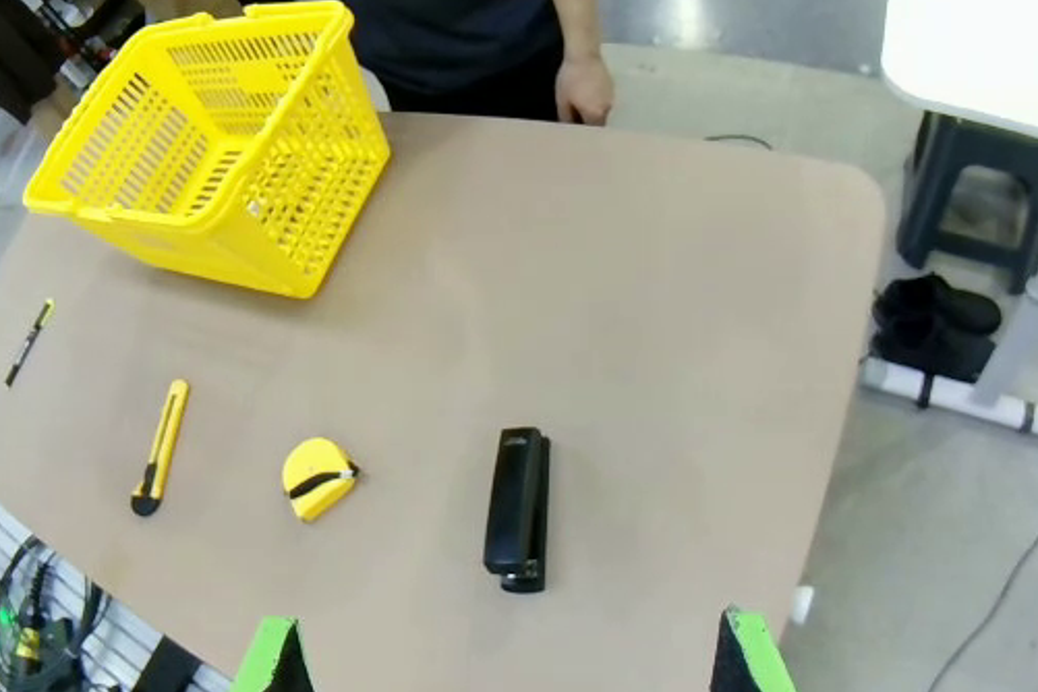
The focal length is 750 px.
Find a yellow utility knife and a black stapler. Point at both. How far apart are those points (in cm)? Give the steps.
Yellow utility knife: at (146, 498), depth ≈ 68.3 cm
Black stapler: at (519, 498), depth ≈ 52.8 cm
Offset across the image ≈ 36.5 cm
Depth offset = 68.3 - 52.8 = 15.5 cm
Straight-line distance = √(offset across the image² + depth offset²) = √(36.5² + 15.5²) = 39.7 cm
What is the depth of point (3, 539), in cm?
96.1
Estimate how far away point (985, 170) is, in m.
1.455
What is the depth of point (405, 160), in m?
0.756
